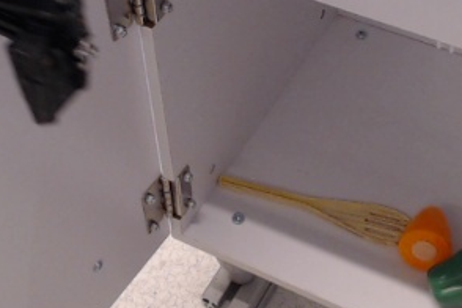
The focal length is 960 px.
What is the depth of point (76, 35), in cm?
33.6
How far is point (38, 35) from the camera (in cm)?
33.8
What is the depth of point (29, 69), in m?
0.344
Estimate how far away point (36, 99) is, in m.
0.361
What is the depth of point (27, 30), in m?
0.339
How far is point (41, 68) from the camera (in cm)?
34.1
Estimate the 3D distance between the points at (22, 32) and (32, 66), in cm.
1.4
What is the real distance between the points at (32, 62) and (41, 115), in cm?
3.9
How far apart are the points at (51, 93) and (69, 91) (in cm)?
2.7
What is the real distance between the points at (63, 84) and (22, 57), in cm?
3.8
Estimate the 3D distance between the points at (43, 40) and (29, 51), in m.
0.006
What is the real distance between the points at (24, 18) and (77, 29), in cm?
2.6
